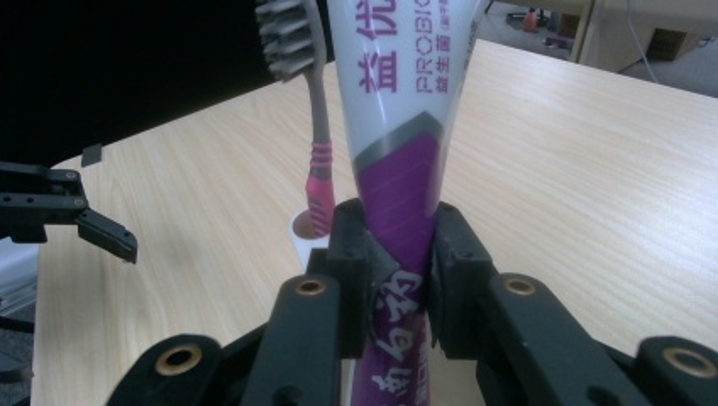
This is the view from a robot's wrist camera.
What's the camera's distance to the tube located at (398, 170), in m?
0.076
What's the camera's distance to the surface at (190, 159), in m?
0.394
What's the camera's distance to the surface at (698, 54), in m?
1.877
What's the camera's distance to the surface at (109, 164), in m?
0.407
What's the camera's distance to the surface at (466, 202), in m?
0.294
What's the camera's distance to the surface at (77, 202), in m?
0.233
